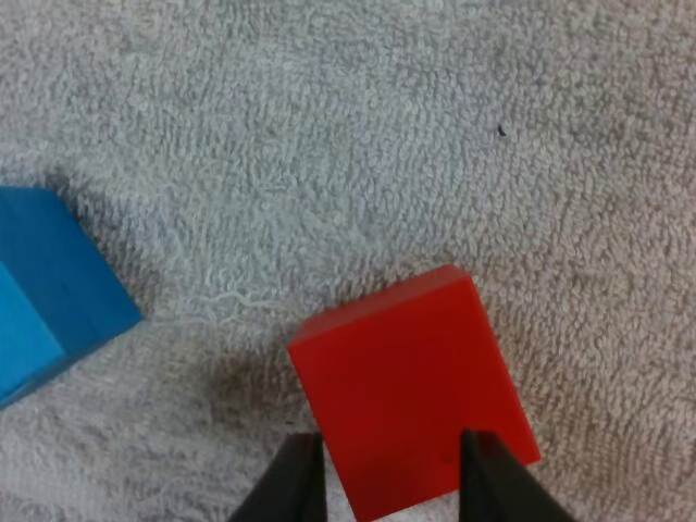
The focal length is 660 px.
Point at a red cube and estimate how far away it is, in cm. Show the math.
Pixel: (399, 367)
Edges: (372, 295), (449, 491)
Apparent size = √((449 − 372)² + (491 − 295)²) = 211 px
Real size ≈ 4.6 cm
Distance from the camera = focal length × real size / apparent size = 660 × 4.6 / 211 = 14.4 cm
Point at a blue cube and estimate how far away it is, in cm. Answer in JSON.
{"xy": [66, 305], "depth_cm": 14.2}
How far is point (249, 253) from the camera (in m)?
0.167
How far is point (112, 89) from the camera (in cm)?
16.3
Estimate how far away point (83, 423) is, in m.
0.173
